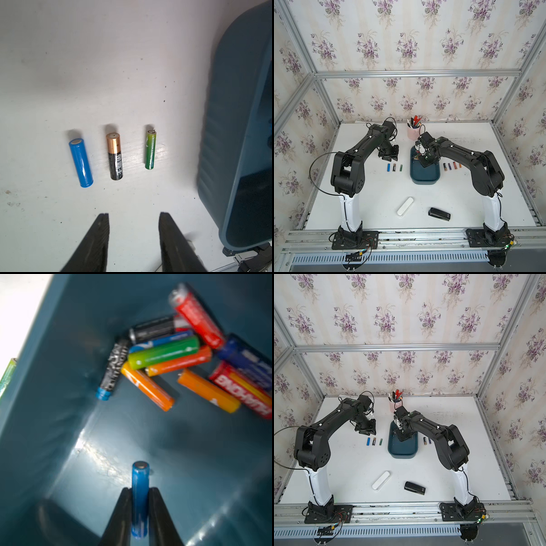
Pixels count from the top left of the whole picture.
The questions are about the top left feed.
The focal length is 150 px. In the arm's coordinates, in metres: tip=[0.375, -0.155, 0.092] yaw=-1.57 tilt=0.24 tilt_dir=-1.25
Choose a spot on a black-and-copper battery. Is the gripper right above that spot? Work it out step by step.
Black-and-copper battery: pixel (115, 156)
Spot straight below the gripper: (120, 160)
Offset right in the picture ≈ -0.005 m
Offset up in the picture ≈ 0.005 m
Picture right, in the arm's axes = (cos(yaw), sin(yaw)) = (cos(-1.57), sin(-1.57)) = (0.001, -1.000)
Picture up, in the arm's axes = (-sin(yaw), cos(yaw)) = (1.000, 0.001)
Move = offset right × picture right + offset up × picture up = -0.005 × (0.001, -1.000) + 0.005 × (1.000, 0.001) = (0.005, 0.005) m
Target = tip + move = (0.375, -0.155) + (0.005, 0.005) = (0.380, -0.150) m
Distance to move = √(0.005² + 0.005²) = 0.007 m
Lined up (within 0.02 m)? 0.007 < 0.02, so yes
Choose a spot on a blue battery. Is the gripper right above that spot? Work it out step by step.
Blue battery: pixel (80, 162)
Spot straight below the gripper: (120, 160)
Offset right in the picture ≈ -0.039 m
Offset up in the picture ≈ 0.003 m
Picture right, in the arm's axes = (cos(yaw), sin(yaw)) = (cos(-1.57), sin(-1.57)) = (0.001, -1.000)
Picture up, in the arm's axes = (-sin(yaw), cos(yaw)) = (1.000, 0.001)
Move = offset right × picture right + offset up × picture up = -0.039 × (0.001, -1.000) + 0.003 × (1.000, 0.001) = (0.003, 0.039) m
Target = tip + move = (0.375, -0.155) + (0.003, 0.039) = (0.378, -0.116) m
Distance to move = √(0.003² + 0.039²) = 0.039 m
Lined up (within 0.02 m)? 0.039 ≥ 0.02, so no
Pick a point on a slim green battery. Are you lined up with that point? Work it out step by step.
Slim green battery: pixel (150, 151)
Spot straight below the gripper: (120, 160)
Offset right in the picture ≈ 0.032 m
Offset up in the picture ≈ 0.004 m
Picture right, in the arm's axes = (cos(yaw), sin(yaw)) = (cos(-1.57), sin(-1.57)) = (0.001, -1.000)
Picture up, in the arm's axes = (-sin(yaw), cos(yaw)) = (1.000, 0.001)
Move = offset right × picture right + offset up × picture up = 0.032 × (0.001, -1.000) + 0.004 × (1.000, 0.001) = (0.004, -0.032) m
Target = tip + move = (0.375, -0.155) + (0.004, -0.032) = (0.379, -0.187) m
Distance to move = √(0.004² + (-0.032)²) = 0.032 m
Lined up (within 0.02 m)? 0.032 ≥ 0.02, so no
